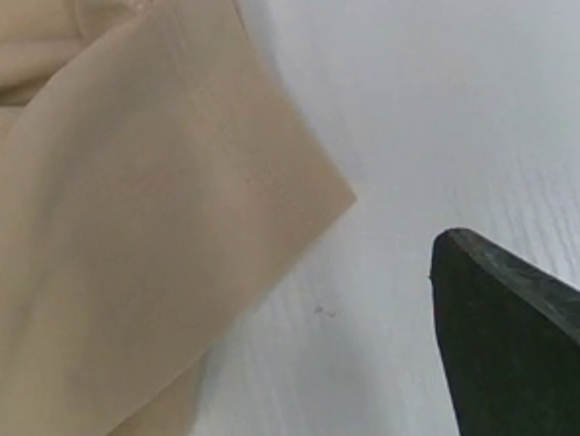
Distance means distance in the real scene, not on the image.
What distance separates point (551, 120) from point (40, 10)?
16.1cm

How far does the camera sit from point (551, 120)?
26.0cm

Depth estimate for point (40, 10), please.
25.8cm

